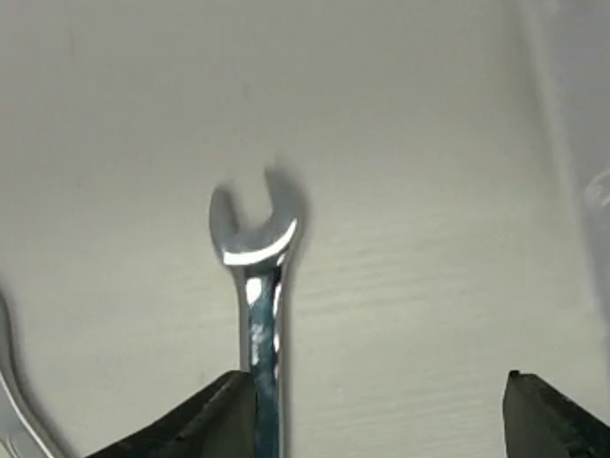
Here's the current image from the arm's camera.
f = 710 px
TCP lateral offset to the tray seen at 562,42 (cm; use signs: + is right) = 7
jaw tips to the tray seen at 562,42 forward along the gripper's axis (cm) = 16
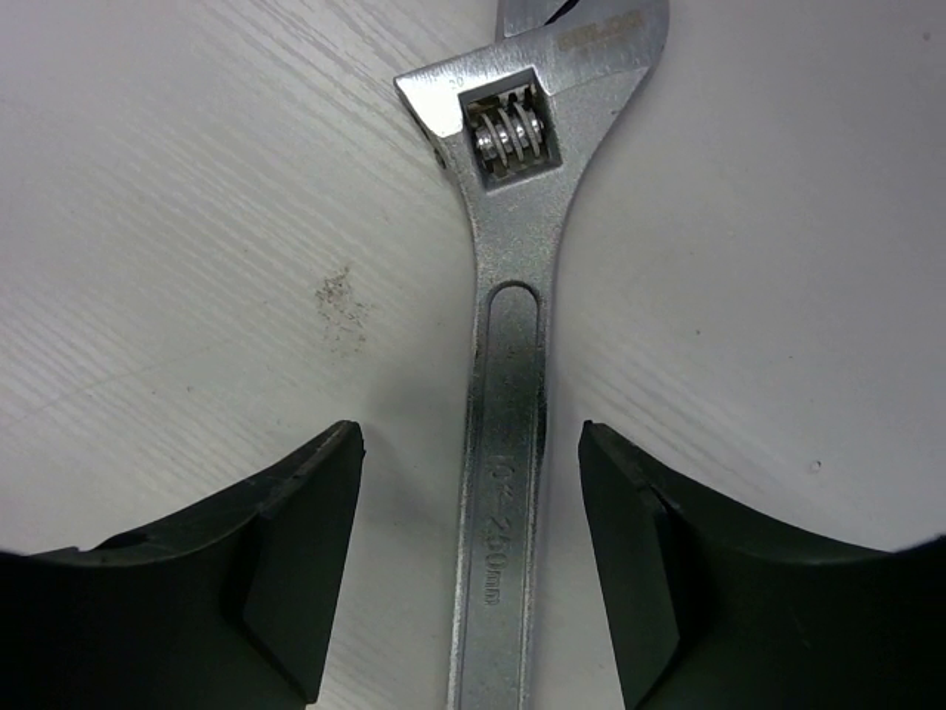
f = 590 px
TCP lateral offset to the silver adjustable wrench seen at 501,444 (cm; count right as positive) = 1
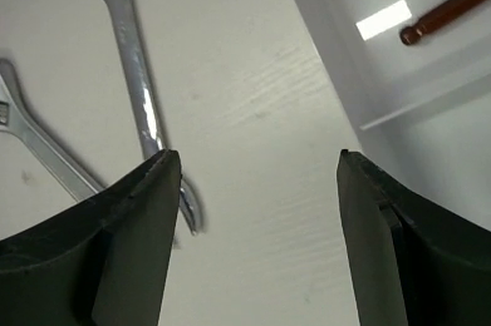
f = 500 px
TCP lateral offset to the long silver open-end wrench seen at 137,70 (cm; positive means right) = -8
